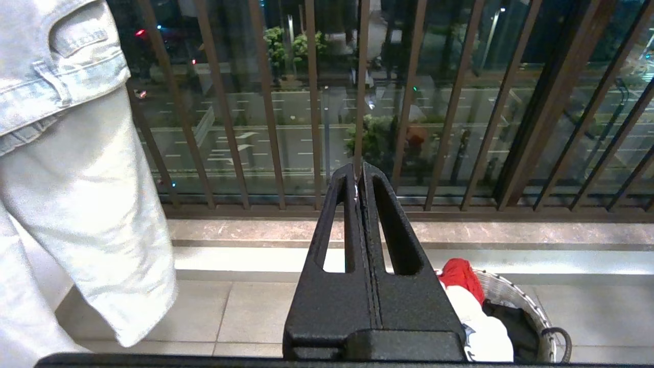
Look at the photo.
(1) how much further back is the point at (585, 291) compared to the garment at (486, 332)
No need to be exact. Reply in plain English.
Solution: It's 47 cm farther away.
(2) What distance separates the point at (559, 223) from the camera? No need to be exact. Reply in plain English.
Solution: Its depth is about 117 cm.
(3) Which is the closer of the two, the laundry basket at (516, 296) or the point at (101, 338)? Reply in plain English.
Solution: The laundry basket at (516, 296) is closer.
(4) Which of the point at (215, 136) and the point at (382, 25) is the camera farther from? Reply in plain English.
Solution: The point at (215, 136) is more distant.
(5) If you stretched a string from the laundry basket at (516, 296) straight to the point at (101, 338), how long would it be? No need to be exact. Reply in plain English.
Solution: Around 140 cm, point to point.
(6) Tell me the distance from the camera to the point at (248, 33). No need to be exact. Reply in plain English.
Solution: Roughly 79 cm from the viewpoint.
(7) How far from the camera would you say the point at (616, 90) is? No need to be exact. Reply in plain English.
Solution: Looks like 88 cm.
